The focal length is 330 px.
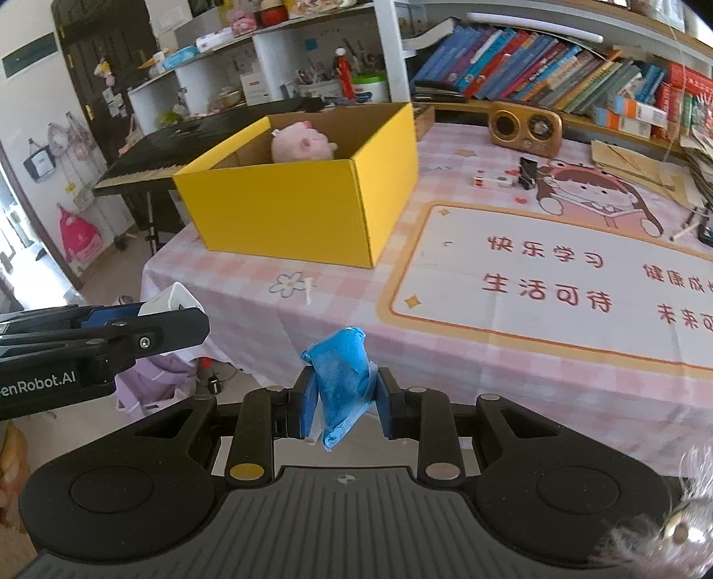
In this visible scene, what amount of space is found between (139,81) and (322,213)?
180.8 centimetres

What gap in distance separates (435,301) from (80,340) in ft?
0.88

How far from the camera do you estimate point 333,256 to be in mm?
345

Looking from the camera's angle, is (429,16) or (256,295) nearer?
(256,295)

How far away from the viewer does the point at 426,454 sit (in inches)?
2.47

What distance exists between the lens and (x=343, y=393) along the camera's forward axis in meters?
0.13

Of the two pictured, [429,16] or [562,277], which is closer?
[562,277]

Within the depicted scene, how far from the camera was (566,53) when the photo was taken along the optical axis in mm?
454

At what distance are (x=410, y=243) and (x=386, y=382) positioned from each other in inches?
10.33

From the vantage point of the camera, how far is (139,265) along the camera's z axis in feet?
6.42

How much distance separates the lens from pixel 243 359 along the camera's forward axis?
47.0 centimetres

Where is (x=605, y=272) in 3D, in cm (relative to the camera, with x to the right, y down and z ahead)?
(27.6, -2.5, 27.1)

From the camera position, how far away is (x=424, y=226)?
37.4cm

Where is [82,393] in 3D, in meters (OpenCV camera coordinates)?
(-0.093, 0.035, 0.088)

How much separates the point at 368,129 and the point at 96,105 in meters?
2.34

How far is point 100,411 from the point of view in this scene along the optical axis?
3.735 feet

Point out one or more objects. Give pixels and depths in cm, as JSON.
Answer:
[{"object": "blue packet", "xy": [341, 378], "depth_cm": 13.5}]

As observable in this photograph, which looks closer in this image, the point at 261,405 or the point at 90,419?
the point at 261,405
